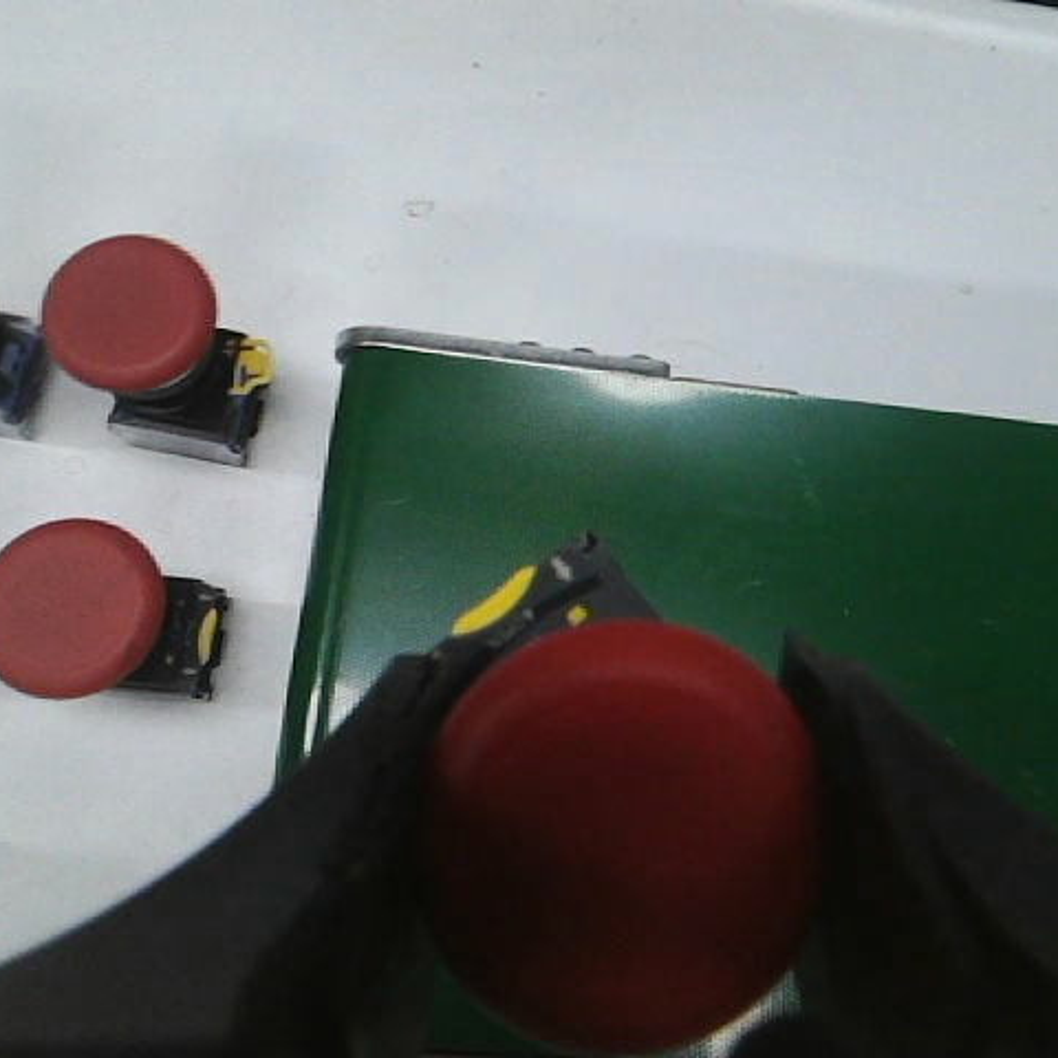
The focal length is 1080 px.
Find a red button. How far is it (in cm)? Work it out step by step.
Pixel: (69, 600)
Edge pixels: (68, 521), (68, 697)
Size in pixels = 697 - 521 = 176 px
Real size ~ 3.7 cm
Distance = focal length * real size / size in pixels = 1080 * 3.7 / 176 = 22.7 cm
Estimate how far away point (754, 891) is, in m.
0.096
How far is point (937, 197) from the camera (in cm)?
36.6
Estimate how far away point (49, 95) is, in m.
0.339
